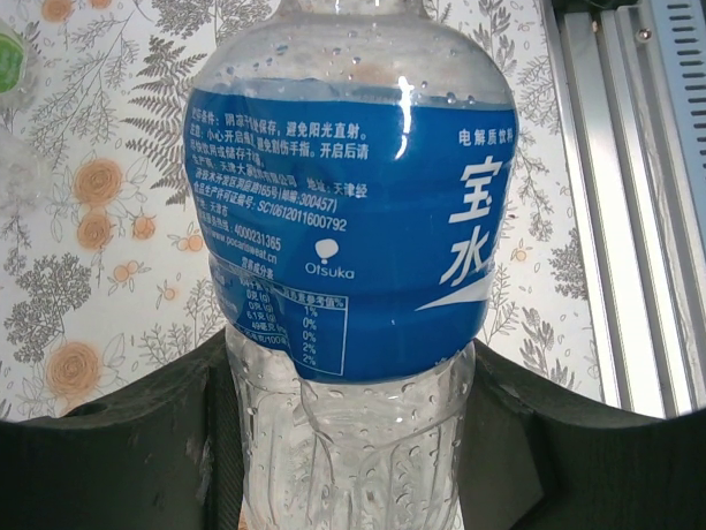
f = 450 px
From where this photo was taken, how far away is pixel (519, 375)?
Its depth is about 9.4cm.
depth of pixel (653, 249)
Approximately 33.6cm.
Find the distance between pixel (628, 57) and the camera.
Roughly 37.1cm.
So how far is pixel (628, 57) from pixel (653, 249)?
Somewhere around 16.2cm.
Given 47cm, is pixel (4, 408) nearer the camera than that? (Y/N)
Y.
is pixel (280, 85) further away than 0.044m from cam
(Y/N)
Y.
